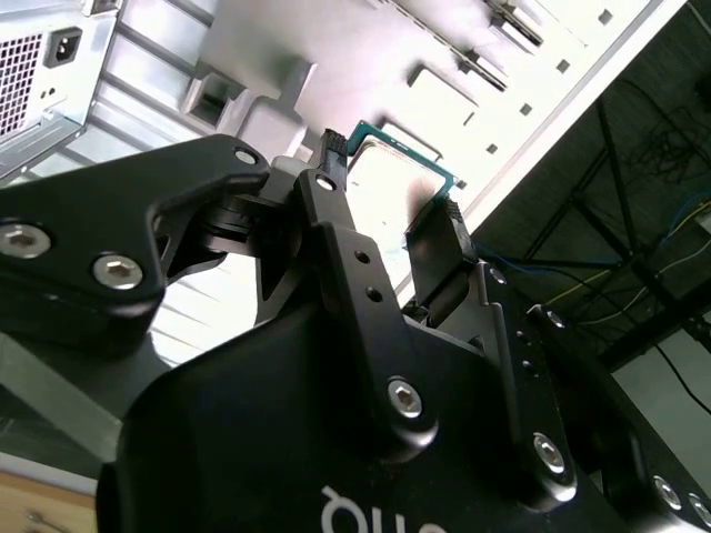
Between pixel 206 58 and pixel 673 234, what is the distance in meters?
1.577

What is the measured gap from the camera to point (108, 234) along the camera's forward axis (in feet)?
0.227

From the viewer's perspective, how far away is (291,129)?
217mm

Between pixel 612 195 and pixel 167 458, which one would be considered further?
pixel 612 195

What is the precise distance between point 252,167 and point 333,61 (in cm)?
25.5

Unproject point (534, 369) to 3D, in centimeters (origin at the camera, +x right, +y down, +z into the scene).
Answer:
(3.8, 2.2, 9.2)

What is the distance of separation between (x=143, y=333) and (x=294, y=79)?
24.3 cm

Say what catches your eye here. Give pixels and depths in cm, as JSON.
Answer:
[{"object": "cpu", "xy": [398, 179], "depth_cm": 14.7}]

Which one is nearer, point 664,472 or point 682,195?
point 664,472

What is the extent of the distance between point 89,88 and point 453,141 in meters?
0.287

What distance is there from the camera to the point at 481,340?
103 millimetres

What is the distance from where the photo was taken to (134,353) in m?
0.068

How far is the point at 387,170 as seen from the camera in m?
0.145

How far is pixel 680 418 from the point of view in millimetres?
1234

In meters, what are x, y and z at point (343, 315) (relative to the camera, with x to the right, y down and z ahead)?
(-0.002, 0.009, 0.077)

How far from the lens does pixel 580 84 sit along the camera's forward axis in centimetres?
34.9

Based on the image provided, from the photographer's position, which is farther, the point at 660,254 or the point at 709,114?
the point at 660,254

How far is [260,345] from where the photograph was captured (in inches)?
2.84
